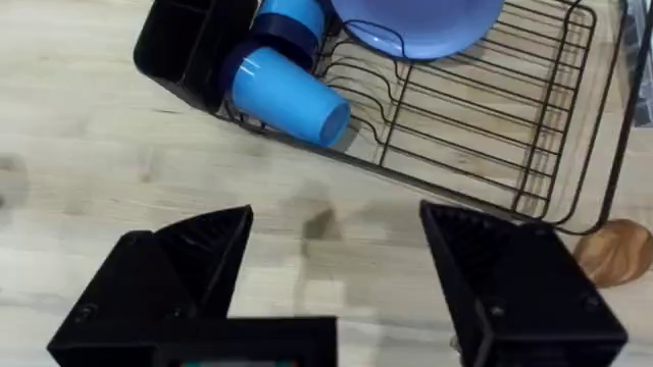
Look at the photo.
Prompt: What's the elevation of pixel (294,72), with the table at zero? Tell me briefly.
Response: It's 99 mm up.

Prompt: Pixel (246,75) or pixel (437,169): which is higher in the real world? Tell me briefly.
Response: It's pixel (246,75).

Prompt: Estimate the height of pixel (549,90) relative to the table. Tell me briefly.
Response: It's 0 mm up.

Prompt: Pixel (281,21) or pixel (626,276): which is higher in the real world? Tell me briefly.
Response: Pixel (281,21) is higher.

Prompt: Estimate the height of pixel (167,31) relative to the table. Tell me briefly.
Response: It's 105 mm up.

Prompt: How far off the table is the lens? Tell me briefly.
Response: The camera is at 444 mm.

